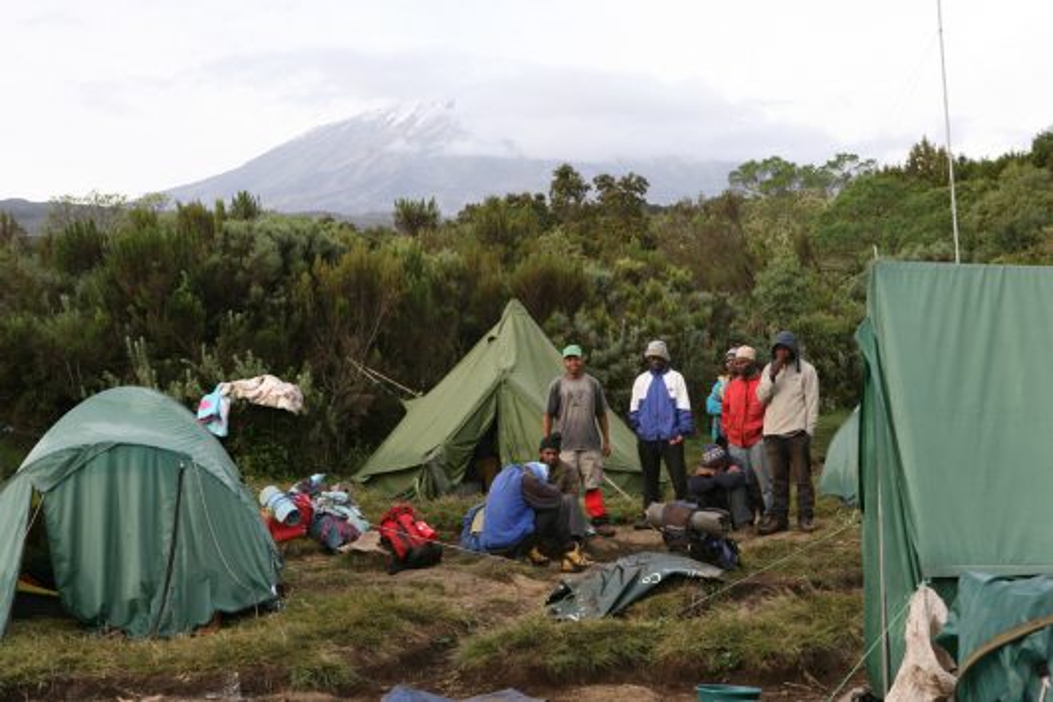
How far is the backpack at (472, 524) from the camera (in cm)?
1006.2
